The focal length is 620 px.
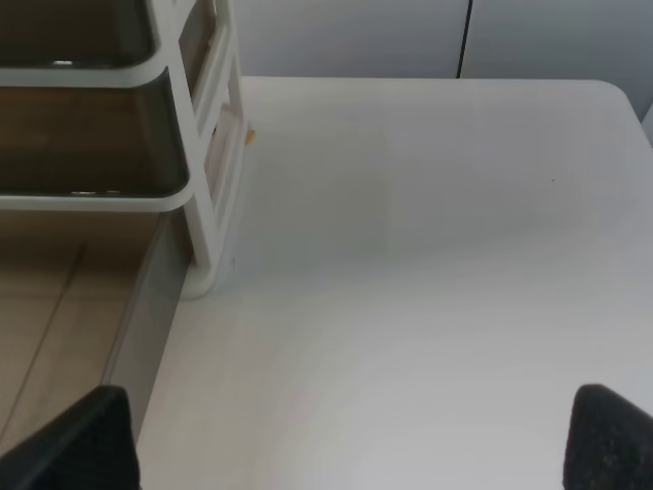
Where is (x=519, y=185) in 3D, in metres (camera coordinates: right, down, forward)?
(0.162, -0.052, 0.528)

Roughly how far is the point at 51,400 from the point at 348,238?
0.769 ft

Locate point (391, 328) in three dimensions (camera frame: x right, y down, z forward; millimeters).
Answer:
(44, 57, 432)

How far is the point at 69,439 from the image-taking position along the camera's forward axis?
10.0 centimetres

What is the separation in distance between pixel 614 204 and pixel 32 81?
435mm

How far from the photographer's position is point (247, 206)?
50.6cm

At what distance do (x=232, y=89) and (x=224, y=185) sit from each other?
0.315 ft

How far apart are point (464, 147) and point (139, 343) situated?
0.340m

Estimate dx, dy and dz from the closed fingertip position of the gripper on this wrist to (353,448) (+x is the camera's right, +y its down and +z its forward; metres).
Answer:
(0.012, 0.091, 0.254)

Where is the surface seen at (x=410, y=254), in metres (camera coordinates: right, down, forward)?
(0.063, 0.006, 0.475)

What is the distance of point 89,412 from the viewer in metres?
0.105

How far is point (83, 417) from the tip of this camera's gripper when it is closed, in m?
0.046

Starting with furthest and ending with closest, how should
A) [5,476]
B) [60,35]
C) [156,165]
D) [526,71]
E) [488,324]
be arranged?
[526,71] > [488,324] > [156,165] > [60,35] > [5,476]

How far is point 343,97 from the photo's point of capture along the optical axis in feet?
1.978

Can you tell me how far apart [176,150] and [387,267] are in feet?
0.606

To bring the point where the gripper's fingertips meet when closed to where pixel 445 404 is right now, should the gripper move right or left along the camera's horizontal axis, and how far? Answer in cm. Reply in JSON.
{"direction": "right", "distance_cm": 7.1}

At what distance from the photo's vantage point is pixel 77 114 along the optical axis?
339 mm

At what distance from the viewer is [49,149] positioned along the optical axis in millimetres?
356

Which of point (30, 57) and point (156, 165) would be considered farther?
point (156, 165)

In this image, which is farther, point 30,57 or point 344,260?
point 344,260

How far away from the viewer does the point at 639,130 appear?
579 mm

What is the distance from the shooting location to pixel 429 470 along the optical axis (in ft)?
1.202

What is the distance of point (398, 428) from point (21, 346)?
0.256 meters

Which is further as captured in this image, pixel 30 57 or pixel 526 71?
pixel 526 71

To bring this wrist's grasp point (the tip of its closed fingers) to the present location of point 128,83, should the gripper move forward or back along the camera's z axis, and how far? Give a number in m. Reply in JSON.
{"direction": "forward", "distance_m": 0.190}

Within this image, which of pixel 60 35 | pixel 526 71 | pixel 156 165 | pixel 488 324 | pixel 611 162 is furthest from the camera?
pixel 526 71

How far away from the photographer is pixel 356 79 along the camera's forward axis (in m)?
0.622
